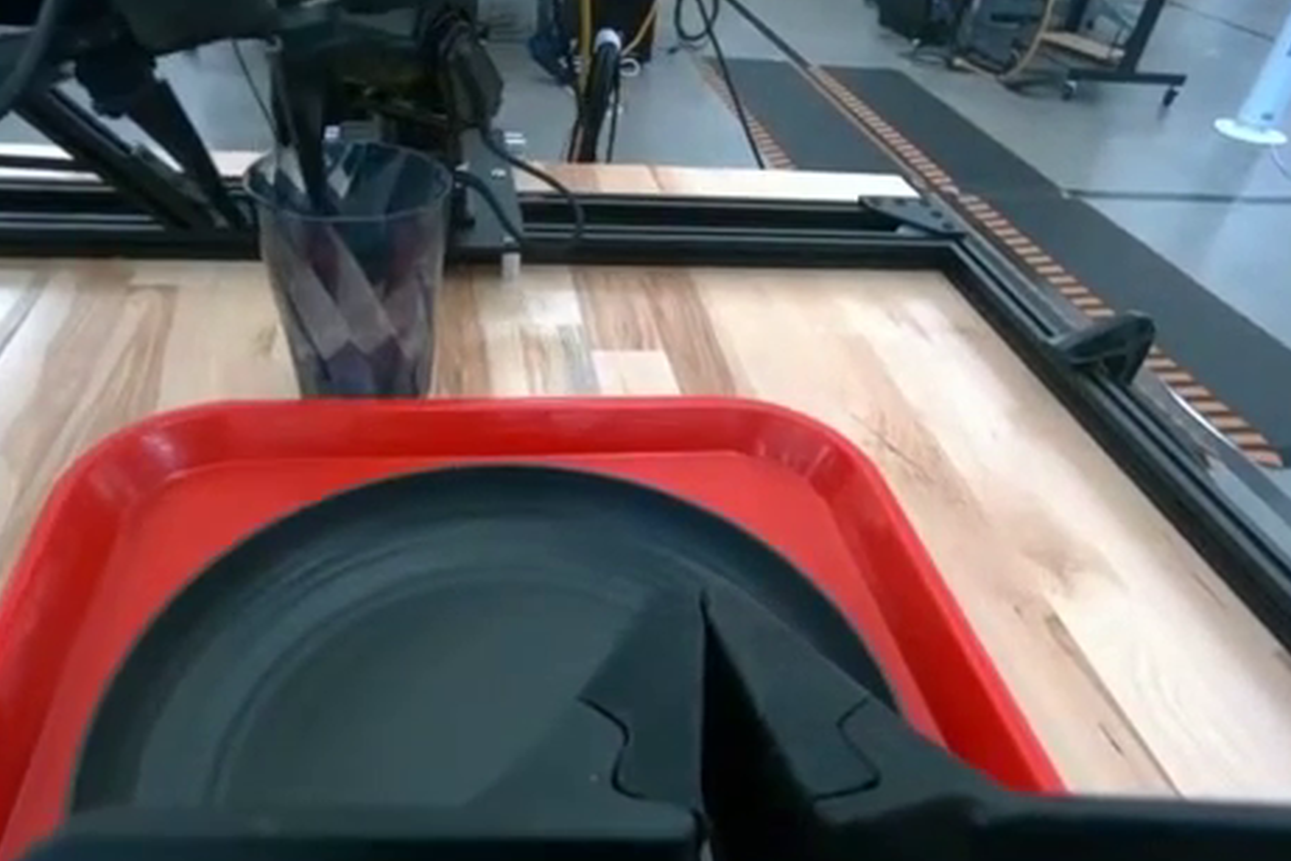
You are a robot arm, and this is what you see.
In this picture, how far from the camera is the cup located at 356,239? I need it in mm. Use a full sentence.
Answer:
The range from the camera to the cup located at 356,239 is 374 mm.
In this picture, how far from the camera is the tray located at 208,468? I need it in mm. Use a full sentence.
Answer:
The range from the camera to the tray located at 208,468 is 407 mm.
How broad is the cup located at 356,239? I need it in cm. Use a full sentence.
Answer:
For the cup located at 356,239, the width is 7.5 cm.
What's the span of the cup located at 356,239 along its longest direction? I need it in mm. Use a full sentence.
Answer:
The estimate for the length of the cup located at 356,239 is 113 mm.
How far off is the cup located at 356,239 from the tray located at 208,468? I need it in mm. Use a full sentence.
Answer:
The straight-line distance between the tray located at 208,468 and the cup located at 356,239 is 126 mm.
